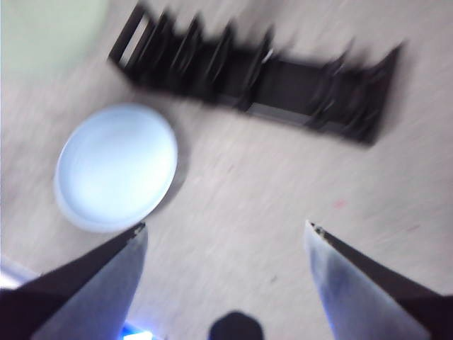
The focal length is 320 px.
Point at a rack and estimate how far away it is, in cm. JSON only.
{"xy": [262, 78], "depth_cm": 49.8}
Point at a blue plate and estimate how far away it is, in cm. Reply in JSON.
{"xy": [117, 166], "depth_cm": 51.1}
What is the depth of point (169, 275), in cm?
44.3
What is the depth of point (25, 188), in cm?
53.5
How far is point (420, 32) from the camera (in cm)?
47.6
